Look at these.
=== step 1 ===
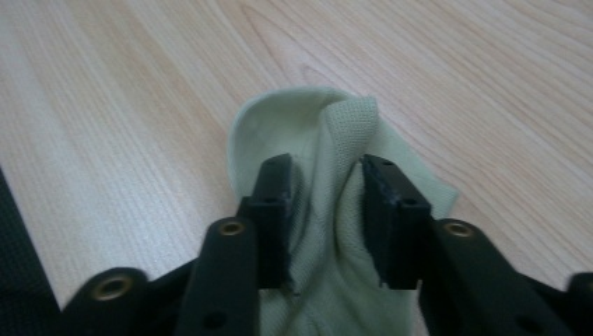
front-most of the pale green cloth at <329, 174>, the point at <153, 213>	the pale green cloth at <329, 174>
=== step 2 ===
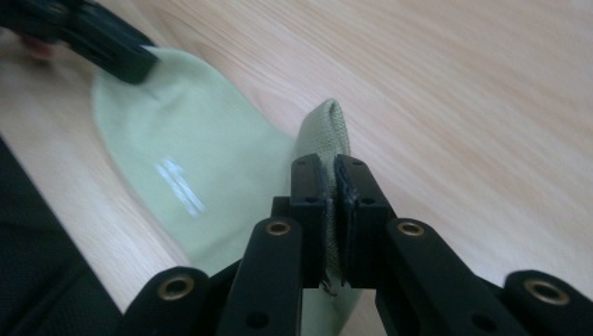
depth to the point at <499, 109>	183 millimeters
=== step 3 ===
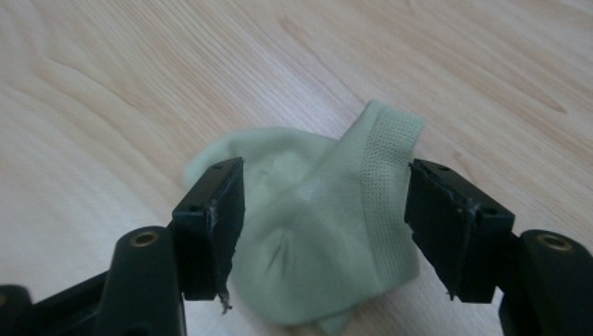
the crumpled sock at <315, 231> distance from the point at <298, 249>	10 millimeters
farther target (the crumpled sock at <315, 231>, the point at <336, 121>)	the point at <336, 121>
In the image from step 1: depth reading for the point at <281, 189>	78 millimeters
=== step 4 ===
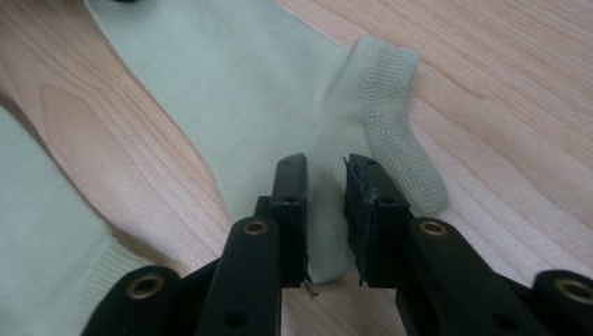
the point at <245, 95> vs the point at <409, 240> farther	the point at <245, 95>
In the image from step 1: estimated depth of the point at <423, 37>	147 millimeters
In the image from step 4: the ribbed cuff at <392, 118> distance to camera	100 millimeters
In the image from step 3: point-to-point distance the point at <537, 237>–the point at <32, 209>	184 millimeters
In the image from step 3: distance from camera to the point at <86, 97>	155 millimeters
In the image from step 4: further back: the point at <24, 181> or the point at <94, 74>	the point at <94, 74>
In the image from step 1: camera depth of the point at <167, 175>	119 millimeters
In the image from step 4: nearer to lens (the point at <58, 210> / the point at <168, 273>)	the point at <168, 273>
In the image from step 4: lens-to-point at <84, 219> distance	104 millimeters
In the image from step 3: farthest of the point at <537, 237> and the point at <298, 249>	the point at <298, 249>
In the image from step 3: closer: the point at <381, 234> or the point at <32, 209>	the point at <381, 234>
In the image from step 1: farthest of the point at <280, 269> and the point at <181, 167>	the point at <181, 167>
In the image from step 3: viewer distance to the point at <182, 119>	150 millimeters
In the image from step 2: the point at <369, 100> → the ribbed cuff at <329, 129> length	80 millimeters
